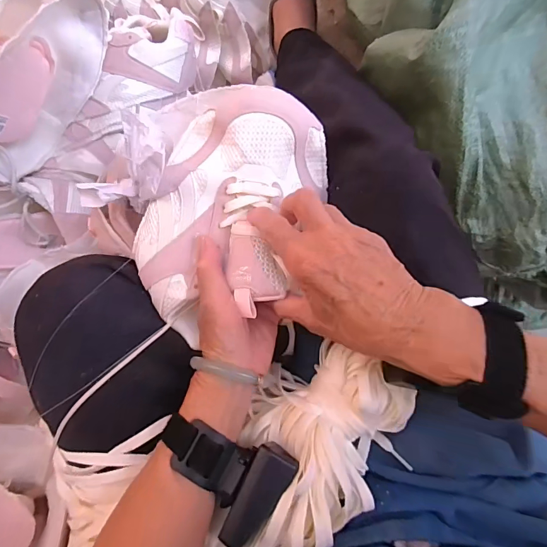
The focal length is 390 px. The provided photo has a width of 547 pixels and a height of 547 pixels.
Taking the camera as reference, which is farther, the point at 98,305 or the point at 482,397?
the point at 98,305

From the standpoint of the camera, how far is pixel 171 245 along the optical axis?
1.052 feet

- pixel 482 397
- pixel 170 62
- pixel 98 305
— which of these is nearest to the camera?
pixel 482 397

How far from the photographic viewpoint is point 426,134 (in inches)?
18.82

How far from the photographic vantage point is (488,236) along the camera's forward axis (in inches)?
20.78

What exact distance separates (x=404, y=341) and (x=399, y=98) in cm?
34.2

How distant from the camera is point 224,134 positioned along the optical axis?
1.013 feet

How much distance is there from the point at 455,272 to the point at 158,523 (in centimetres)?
28.5

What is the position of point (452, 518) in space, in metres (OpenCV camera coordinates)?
(0.128, 0.178, 0.325)

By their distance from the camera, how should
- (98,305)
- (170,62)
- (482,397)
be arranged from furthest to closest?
(170,62) → (98,305) → (482,397)

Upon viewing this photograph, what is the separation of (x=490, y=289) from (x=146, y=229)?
0.653 metres

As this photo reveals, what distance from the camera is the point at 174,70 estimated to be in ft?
1.460

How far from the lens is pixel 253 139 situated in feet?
1.007

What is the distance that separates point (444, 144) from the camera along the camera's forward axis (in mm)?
448

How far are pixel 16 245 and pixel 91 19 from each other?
0.301 meters

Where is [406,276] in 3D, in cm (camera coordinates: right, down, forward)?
(8.5, 0.0, 26.8)

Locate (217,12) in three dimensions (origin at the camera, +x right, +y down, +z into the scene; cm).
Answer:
(-8.3, -38.3, 52.2)

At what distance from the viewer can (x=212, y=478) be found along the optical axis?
0.943ft

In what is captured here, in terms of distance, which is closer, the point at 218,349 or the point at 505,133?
the point at 218,349

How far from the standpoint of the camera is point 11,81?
35.5cm

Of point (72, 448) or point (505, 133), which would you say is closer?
point (72, 448)

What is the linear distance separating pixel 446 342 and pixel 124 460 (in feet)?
0.841

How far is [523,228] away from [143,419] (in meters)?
0.480
